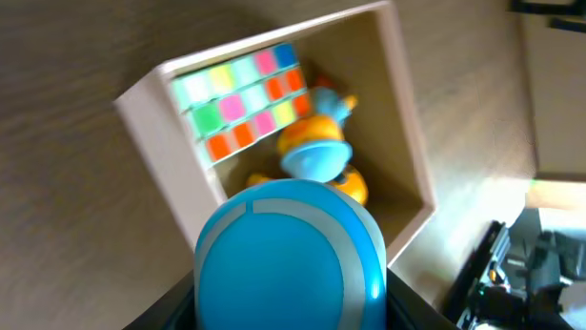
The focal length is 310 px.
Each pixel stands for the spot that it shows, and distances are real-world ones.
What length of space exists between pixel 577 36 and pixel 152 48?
900 millimetres

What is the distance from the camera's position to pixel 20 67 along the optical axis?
18.1 cm

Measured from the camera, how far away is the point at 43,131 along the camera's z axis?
188 millimetres

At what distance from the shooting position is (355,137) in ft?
1.029

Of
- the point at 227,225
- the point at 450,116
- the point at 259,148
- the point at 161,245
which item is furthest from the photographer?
the point at 450,116

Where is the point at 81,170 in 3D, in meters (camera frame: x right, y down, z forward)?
(-0.139, 0.003, 0.201)

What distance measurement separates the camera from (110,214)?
0.212m

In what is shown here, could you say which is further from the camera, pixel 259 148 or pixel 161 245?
pixel 259 148

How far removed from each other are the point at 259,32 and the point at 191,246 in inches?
7.71

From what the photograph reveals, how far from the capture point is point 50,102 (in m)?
0.190

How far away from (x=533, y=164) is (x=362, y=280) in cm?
99.3

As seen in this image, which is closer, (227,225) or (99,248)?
(227,225)

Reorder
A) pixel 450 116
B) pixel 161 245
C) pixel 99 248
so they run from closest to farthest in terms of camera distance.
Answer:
pixel 99 248 < pixel 161 245 < pixel 450 116

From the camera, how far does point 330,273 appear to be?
0.065 meters

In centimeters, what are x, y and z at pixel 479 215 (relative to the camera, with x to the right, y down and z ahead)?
(37.1, 10.0, 61.1)

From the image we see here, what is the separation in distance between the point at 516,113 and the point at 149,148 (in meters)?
0.828

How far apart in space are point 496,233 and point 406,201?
47.7 cm

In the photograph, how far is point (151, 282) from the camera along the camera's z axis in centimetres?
23.0

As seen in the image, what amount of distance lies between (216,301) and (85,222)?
18.2 cm

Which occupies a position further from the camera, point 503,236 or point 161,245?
point 503,236

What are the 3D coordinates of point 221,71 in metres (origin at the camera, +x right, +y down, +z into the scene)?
(-0.046, -0.061, 0.200)

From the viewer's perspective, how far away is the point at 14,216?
18.1 centimetres

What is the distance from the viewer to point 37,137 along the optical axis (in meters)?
0.187
